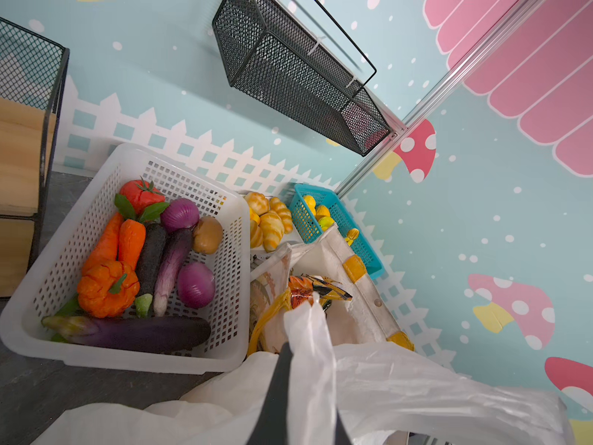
real distance the yellow-and-dark snack packet @ (317, 286) to the cream canvas tote @ (347, 269): 10 centimetres
the yellow-and-dark snack packet @ (317, 286) depth: 39 centimetres
sensor-to-cream canvas tote @ (347, 269) distance: 47 centimetres
the point at (548, 269) camera distance: 59 centimetres
farther from viewpoint the point at (10, 425) vs the point at (521, 376): the point at (521, 376)
estimated depth of the point at (516, 132): 65 centimetres
